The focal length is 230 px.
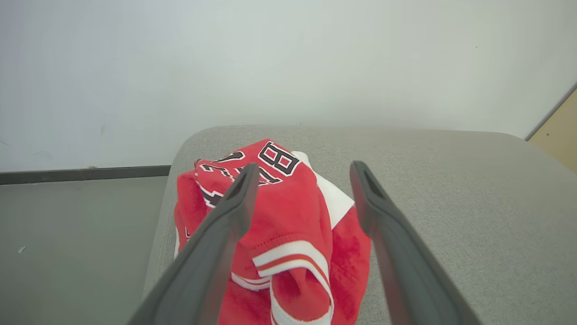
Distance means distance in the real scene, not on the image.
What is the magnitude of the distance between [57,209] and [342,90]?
2.611ft

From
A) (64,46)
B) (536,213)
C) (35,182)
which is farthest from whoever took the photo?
(35,182)

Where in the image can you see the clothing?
[292, 218]

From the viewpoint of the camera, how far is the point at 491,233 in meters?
0.34

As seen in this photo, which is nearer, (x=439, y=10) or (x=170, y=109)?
(x=439, y=10)

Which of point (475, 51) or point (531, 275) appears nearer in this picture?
point (531, 275)

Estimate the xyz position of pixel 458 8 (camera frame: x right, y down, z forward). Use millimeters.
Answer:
(396, -361, 519)

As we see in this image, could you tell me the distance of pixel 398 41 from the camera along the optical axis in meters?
0.57

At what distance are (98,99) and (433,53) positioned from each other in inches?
34.92

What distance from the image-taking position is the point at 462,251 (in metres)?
0.31

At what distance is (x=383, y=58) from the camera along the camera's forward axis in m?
0.60

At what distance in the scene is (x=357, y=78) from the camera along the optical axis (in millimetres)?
634

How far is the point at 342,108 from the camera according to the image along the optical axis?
70.1cm

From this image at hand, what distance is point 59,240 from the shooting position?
20.14 inches

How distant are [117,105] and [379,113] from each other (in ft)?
2.46

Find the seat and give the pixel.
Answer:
(459,190)

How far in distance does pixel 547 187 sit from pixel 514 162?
7.4cm

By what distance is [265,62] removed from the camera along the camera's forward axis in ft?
1.91

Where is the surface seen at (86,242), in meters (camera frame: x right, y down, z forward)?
(-0.459, 0.182, 0.520)
